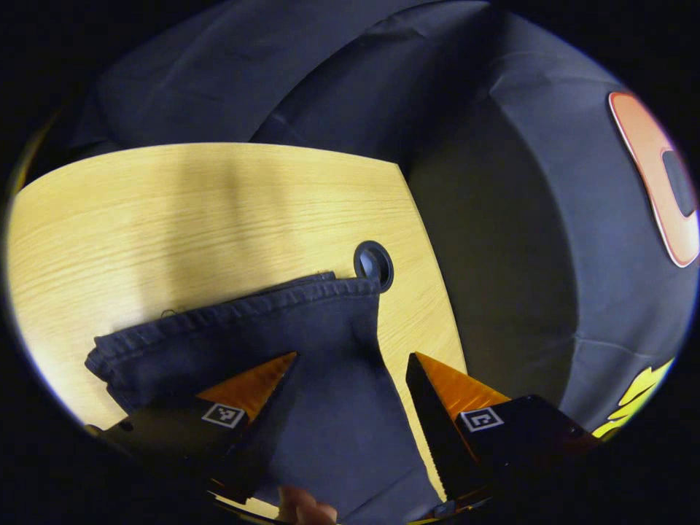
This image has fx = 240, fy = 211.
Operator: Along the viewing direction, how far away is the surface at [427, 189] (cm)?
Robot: 30 centimeters
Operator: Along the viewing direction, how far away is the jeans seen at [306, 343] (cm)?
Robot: 15 centimeters
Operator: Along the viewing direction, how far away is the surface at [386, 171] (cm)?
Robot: 30 centimeters
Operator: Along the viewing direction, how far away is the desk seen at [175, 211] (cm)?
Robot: 12 centimeters
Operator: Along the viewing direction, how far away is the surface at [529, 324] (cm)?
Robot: 22 centimeters
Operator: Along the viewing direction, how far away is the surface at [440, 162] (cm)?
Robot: 26 centimeters
